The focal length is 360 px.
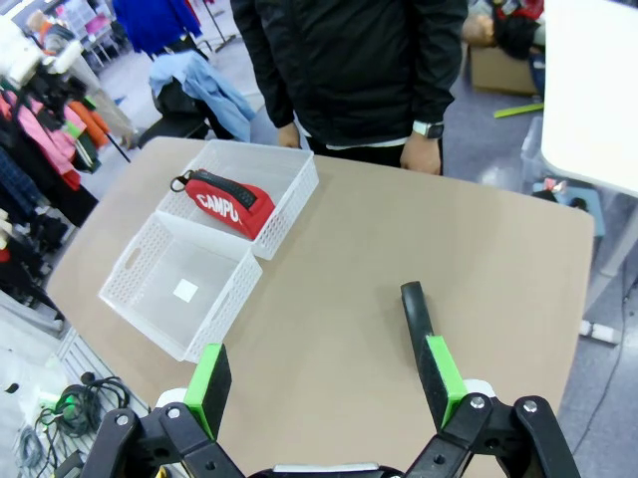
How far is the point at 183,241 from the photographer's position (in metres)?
0.734

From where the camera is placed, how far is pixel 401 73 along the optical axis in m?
0.632

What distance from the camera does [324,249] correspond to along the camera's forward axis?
61.4 centimetres

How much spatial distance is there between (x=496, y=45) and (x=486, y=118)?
45.3 centimetres

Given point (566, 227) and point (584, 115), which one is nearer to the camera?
point (566, 227)

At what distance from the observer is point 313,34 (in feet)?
1.889

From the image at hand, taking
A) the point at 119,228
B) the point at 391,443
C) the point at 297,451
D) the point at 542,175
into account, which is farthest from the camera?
the point at 542,175

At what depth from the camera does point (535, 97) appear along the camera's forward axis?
6.091 ft

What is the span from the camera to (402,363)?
1.546 ft

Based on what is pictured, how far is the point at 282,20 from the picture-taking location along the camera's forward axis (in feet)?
1.882

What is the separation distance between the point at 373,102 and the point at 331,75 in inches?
4.10

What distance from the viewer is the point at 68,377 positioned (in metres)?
0.802

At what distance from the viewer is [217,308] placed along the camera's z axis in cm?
53.0

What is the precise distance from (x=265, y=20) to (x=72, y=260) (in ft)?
2.642

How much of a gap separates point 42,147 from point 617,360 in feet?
8.826

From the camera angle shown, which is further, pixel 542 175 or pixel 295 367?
pixel 542 175

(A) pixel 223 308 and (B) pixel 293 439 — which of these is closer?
(B) pixel 293 439

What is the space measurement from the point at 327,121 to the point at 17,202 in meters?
1.697

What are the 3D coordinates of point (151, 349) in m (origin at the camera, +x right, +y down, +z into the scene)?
(-0.318, 0.194, 0.614)

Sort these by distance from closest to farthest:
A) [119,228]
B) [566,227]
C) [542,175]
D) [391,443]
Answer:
[391,443] → [566,227] → [119,228] → [542,175]

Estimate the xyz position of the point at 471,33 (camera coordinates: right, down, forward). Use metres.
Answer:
(0.851, -1.200, 1.664)

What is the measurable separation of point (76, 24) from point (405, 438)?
559.4 cm

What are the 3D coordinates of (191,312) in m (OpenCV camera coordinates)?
(-0.233, 0.120, 0.626)
